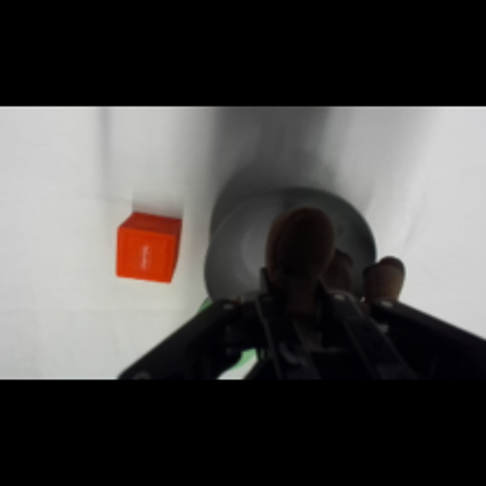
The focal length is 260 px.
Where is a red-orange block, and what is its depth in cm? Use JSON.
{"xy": [148, 246], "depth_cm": 25.7}
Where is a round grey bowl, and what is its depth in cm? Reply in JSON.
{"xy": [233, 233], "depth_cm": 29.5}
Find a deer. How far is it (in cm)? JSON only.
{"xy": [302, 244], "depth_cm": 13.6}
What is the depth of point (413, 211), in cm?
31.5
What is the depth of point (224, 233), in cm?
28.0
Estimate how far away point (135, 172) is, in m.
0.278
